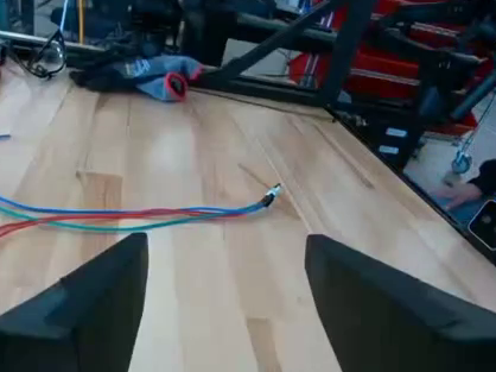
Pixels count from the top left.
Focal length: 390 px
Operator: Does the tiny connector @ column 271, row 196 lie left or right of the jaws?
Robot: right
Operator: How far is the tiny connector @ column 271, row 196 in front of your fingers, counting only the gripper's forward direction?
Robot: 286mm forward.
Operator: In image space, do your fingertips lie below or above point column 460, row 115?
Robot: Below.
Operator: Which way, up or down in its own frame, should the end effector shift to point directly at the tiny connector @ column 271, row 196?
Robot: Down.
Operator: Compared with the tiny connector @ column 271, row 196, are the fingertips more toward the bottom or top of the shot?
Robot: Bottom.
